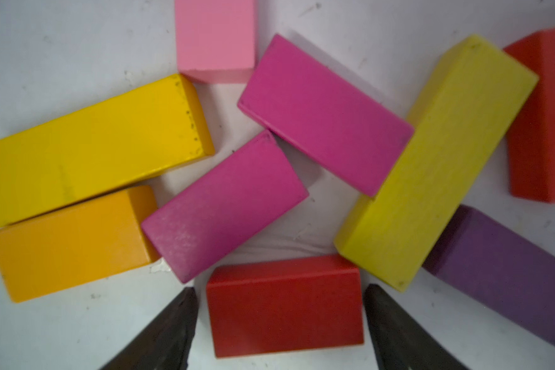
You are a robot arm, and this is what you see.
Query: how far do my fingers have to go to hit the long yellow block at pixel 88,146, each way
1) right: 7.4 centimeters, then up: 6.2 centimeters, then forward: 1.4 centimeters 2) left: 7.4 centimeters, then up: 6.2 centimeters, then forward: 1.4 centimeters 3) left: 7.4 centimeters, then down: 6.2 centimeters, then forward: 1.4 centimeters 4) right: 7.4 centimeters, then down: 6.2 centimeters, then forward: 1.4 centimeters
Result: 2
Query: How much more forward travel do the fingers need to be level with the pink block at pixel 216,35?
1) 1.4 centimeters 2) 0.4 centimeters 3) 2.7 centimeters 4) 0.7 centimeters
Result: 3
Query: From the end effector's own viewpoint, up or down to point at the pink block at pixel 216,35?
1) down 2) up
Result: 2
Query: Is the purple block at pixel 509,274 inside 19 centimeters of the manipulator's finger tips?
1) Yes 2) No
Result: 1
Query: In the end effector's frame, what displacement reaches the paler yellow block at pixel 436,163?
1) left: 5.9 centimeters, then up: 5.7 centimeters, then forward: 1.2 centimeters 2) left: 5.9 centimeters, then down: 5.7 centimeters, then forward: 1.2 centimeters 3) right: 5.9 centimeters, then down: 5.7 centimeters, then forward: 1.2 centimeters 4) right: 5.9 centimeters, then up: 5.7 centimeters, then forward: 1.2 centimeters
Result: 4
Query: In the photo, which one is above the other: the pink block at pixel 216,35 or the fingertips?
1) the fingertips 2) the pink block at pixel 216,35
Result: 2
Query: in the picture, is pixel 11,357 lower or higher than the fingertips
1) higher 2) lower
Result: 2
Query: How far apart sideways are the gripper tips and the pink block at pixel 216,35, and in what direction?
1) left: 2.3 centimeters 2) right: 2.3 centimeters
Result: 1
